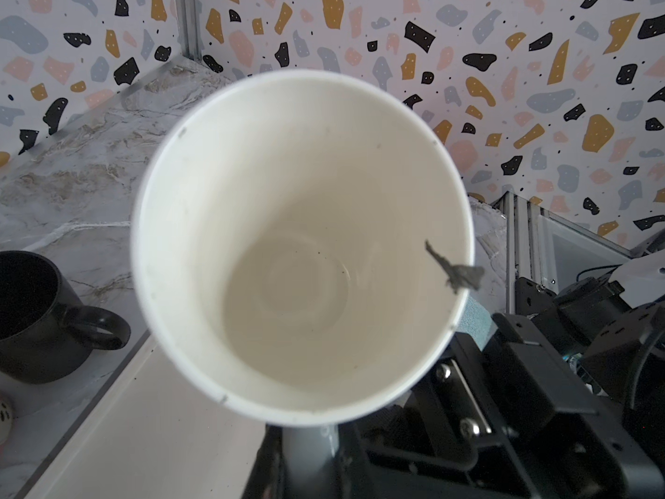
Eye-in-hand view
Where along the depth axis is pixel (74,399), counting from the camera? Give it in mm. About 287 mm.
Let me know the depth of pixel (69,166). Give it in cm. 42.5 cm, roughly.
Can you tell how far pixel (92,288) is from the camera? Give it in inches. The camera is 13.6 in from pixel (92,288).
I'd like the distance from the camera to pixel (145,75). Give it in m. I'd say 0.592 m.
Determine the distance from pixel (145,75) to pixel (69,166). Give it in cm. It comes to 26.2 cm.
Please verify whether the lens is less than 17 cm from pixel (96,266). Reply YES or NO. NO
